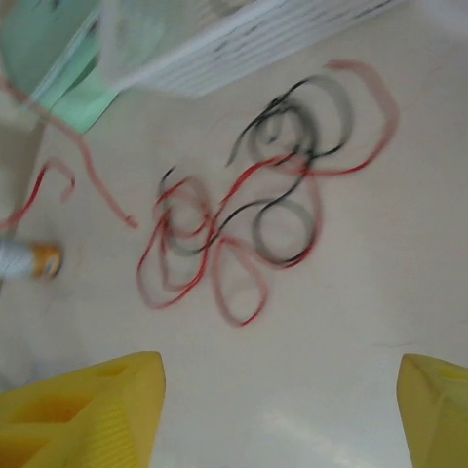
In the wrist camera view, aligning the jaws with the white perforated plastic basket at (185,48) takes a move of 80 mm left and 68 mm up.
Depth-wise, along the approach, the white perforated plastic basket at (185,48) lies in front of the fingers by 285 mm.
